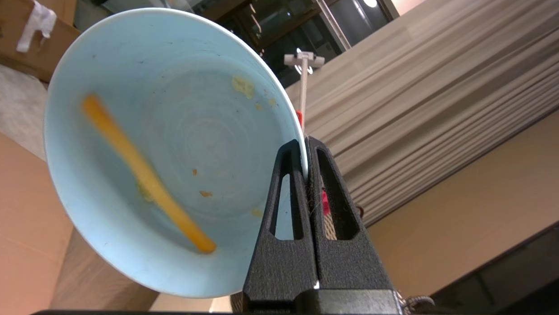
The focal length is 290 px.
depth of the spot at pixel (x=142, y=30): 0.12 meters
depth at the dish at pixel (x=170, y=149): 0.18 meters
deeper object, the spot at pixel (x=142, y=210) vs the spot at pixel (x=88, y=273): The spot at pixel (x=88, y=273)
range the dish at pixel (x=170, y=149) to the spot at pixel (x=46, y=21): 1.36 meters
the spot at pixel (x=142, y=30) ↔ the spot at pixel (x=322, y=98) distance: 1.56 meters
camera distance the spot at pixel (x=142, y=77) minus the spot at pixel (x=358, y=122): -1.49 meters
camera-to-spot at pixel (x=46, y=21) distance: 1.12 meters
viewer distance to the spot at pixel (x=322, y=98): 1.63 meters
